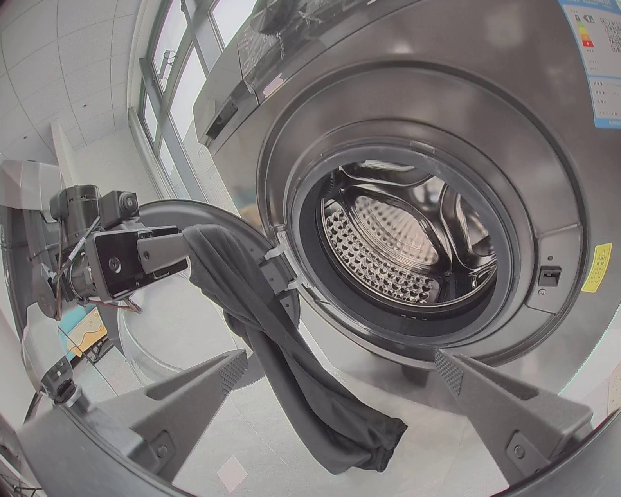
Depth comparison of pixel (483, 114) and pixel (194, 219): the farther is pixel (194, 219).
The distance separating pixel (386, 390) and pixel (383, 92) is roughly 65.7 centimeters.
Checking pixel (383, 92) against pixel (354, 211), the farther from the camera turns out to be pixel (354, 211).
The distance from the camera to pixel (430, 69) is 10.4 centimeters.
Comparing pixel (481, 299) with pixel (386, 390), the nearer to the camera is pixel (481, 299).
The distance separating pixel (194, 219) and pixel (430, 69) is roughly 36.0 centimeters.
